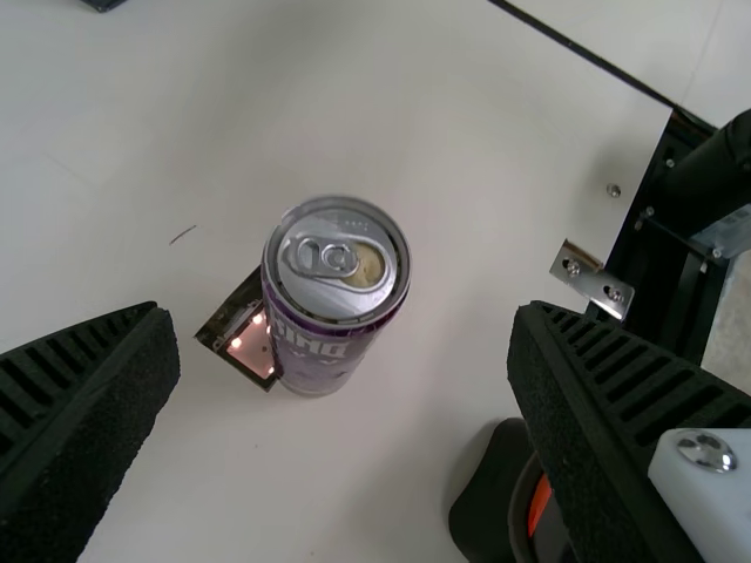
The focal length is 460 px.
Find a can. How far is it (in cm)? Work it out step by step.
Location: (335, 264)
Edges: (263, 295), (405, 295)
Size in pixels = 405 - 263 = 142 px
Real size ≈ 5.2 cm
Distance from the camera = focal length · real size / size in pixels = 460 · 5.2 / 142 = 16.8 cm
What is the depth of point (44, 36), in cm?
36.0
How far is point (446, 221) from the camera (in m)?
0.363
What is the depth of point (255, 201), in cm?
33.8
